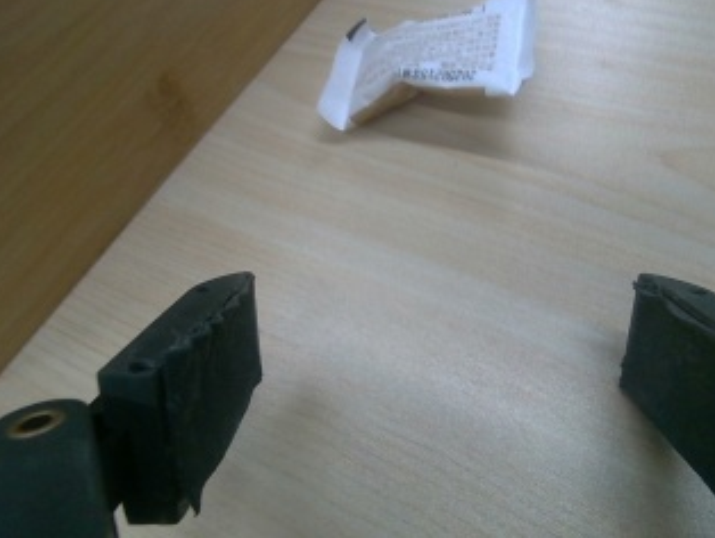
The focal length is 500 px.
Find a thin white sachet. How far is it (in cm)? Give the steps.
Position in the image: (454, 53)
Edge pixels: (329, 80), (532, 38)
Apparent span = sqrt((532 - 329)^2 + (80 - 38)^2) = 207 px
Physical span ≈ 5.8 cm
Distance from the camera = focal length * physical span / apparent span = 500 * 5.8 / 207 = 14.0 cm
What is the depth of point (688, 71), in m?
0.144
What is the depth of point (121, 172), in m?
0.132
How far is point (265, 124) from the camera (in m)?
0.154
